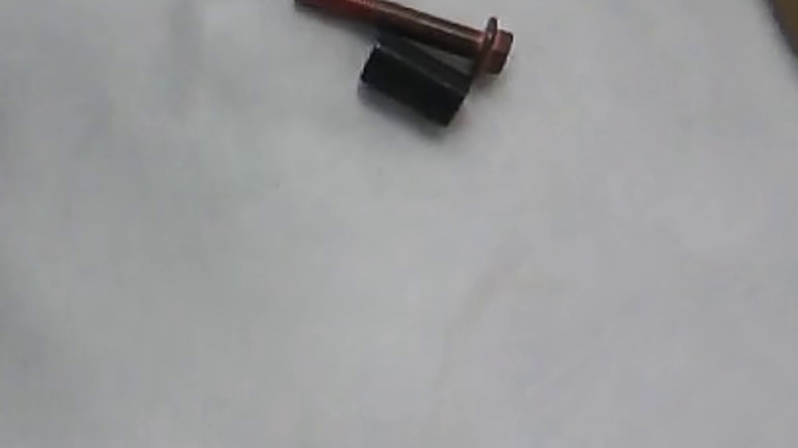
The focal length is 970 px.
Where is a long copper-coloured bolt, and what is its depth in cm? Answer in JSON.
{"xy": [488, 44], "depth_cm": 30.9}
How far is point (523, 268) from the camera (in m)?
0.317
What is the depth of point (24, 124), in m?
0.300
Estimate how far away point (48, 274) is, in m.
0.294
